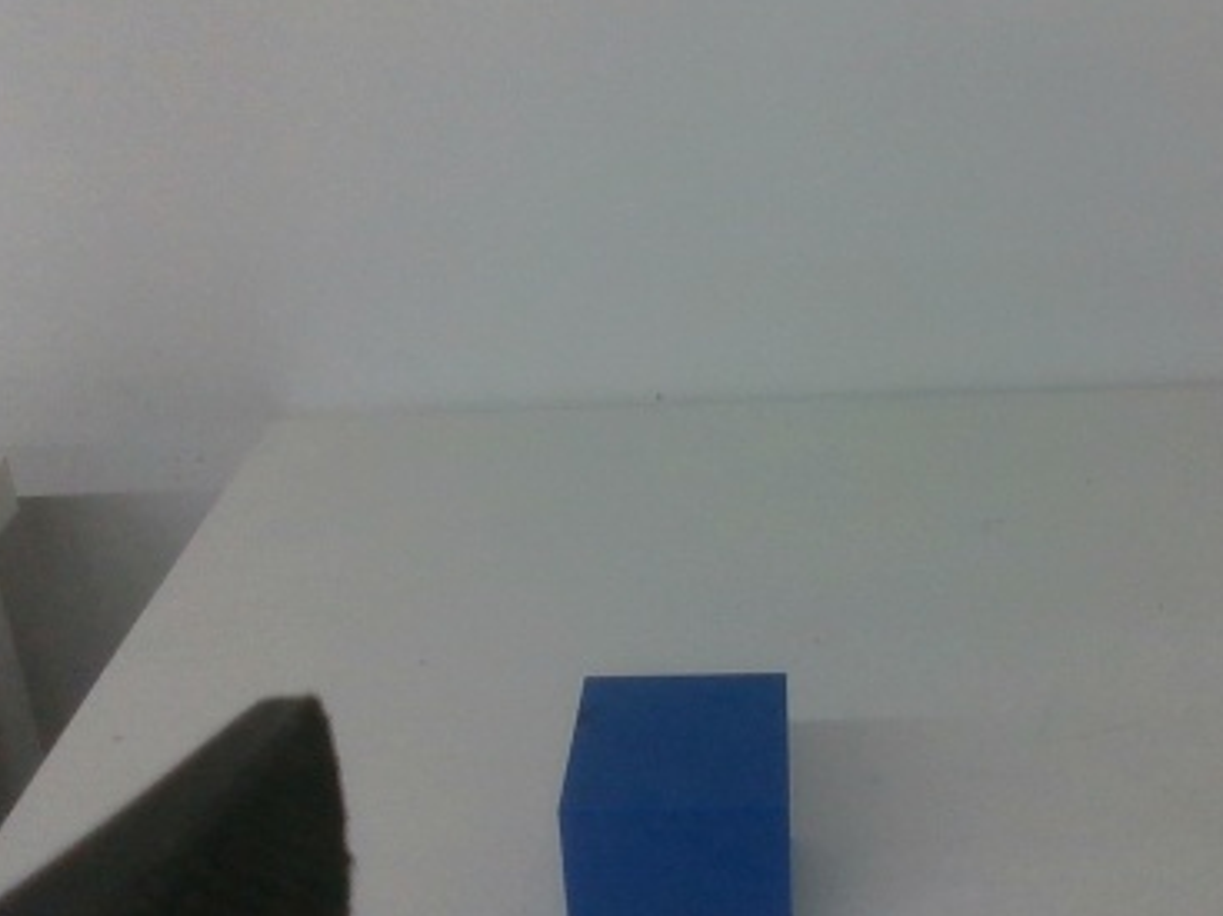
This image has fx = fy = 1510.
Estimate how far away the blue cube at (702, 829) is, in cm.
31.9
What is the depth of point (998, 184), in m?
0.613
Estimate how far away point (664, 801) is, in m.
0.319
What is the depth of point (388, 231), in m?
0.614
